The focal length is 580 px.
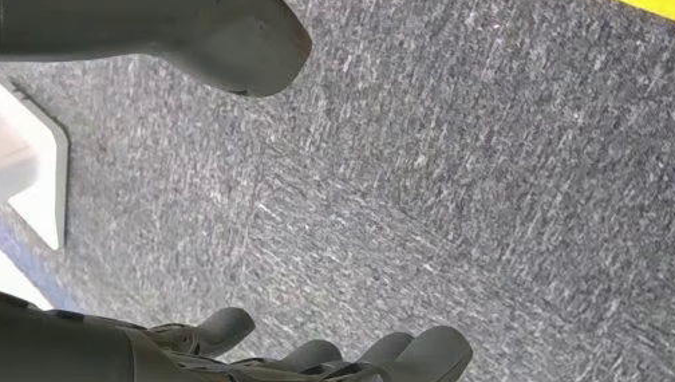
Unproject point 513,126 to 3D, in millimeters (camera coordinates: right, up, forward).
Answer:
(179, 65, 606)

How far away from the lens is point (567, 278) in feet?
2.008

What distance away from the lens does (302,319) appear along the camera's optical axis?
866 millimetres

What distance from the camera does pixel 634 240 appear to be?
0.565 meters

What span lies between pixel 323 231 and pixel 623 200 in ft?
1.235

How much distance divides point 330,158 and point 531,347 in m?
0.334

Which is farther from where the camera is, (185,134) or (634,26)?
(185,134)

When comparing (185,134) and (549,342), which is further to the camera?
(185,134)

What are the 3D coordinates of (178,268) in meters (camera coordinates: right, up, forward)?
(-0.289, -0.141, 1.026)

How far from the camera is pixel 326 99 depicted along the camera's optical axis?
2.421 ft

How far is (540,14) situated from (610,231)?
0.219 meters

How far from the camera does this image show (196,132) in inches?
35.45

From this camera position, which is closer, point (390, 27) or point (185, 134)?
point (390, 27)

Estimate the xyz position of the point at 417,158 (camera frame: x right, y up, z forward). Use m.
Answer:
(0.091, 0.036, 0.681)

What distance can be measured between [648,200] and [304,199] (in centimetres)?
41.9

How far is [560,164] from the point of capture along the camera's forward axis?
1.928 feet

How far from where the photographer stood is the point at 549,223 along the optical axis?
1.995 ft

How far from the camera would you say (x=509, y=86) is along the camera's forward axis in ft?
1.964

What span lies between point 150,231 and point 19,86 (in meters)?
0.468

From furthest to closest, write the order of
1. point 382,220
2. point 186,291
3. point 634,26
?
point 186,291 → point 382,220 → point 634,26

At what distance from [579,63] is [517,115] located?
7.5 cm

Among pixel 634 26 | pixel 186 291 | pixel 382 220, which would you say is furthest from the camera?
pixel 186 291

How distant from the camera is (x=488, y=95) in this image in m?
0.615
